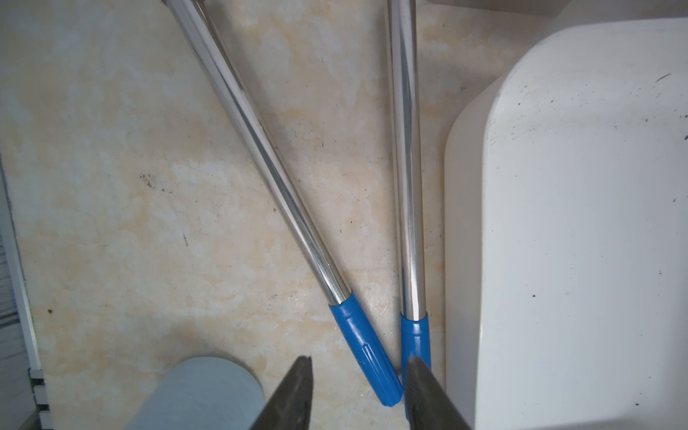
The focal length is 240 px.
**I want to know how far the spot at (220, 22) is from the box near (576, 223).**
0.332 m.

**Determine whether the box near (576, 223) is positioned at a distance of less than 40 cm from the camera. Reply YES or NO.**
YES.

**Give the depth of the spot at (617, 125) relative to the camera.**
0.200 m.

